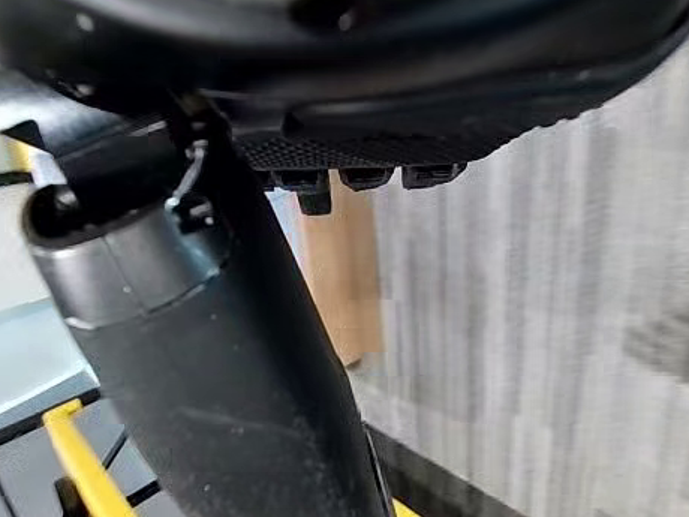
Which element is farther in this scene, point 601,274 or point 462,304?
point 462,304

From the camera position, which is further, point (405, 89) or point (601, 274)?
point (601, 274)

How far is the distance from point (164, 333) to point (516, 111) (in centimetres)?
6.4

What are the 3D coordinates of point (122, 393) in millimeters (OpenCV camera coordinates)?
(-35, 21, 68)

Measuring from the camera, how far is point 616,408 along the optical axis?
68.2 cm

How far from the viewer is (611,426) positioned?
694mm

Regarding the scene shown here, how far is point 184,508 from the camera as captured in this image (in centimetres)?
8.0

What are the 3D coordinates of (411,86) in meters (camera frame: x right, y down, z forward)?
(0.009, -0.024, 0.063)

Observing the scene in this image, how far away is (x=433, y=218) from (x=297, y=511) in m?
0.75

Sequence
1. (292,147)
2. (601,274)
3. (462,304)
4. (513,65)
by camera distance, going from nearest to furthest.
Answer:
(513,65), (292,147), (601,274), (462,304)

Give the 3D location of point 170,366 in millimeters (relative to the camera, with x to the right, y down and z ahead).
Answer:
(-26, 16, 66)

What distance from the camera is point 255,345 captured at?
0.07 meters

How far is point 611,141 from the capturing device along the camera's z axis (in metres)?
0.58

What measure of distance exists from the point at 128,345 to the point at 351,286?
0.84 metres

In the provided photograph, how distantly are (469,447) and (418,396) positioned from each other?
0.14 meters

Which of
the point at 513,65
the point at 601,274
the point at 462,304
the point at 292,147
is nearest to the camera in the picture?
the point at 513,65

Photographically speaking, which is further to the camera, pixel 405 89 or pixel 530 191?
pixel 530 191

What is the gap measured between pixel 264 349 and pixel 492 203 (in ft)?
2.29

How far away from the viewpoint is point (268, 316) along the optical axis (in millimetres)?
72

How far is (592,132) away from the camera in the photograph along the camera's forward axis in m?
0.59

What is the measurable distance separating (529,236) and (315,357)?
2.211 feet

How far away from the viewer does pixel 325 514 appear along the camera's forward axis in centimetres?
8.6

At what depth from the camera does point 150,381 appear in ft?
0.22
